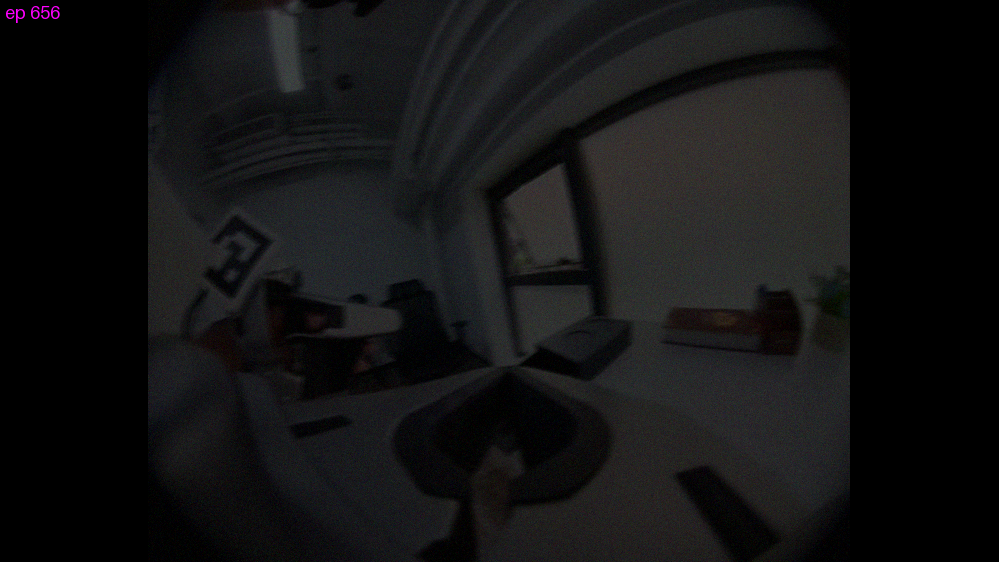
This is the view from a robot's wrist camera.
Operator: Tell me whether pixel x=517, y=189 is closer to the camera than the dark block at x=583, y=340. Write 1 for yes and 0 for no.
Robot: 0
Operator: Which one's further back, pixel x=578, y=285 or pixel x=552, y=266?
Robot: Pixel x=552, y=266, it's more distant.
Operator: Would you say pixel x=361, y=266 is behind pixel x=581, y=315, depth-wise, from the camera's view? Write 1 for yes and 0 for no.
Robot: 1
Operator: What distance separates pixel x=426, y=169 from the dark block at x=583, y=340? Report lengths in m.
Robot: Close to 1.65 m.
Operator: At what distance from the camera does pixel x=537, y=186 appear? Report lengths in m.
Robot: About 1.28 m.
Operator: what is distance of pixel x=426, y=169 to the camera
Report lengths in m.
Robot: 1.33 m or so.
